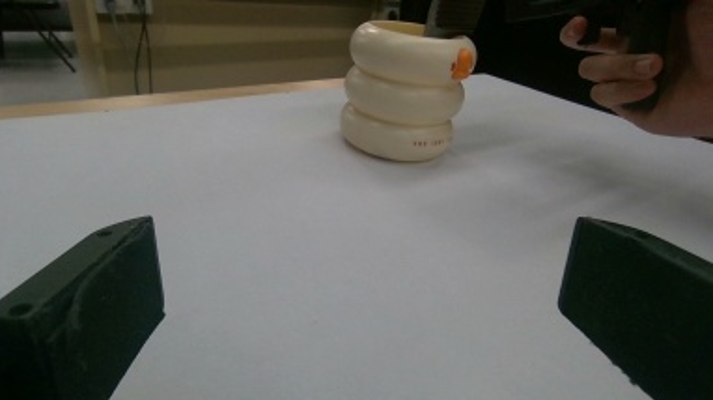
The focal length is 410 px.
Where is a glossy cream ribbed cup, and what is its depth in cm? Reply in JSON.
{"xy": [404, 88], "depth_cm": 31.2}
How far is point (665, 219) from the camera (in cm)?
31.1
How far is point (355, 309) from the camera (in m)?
0.199
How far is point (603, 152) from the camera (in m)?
0.424
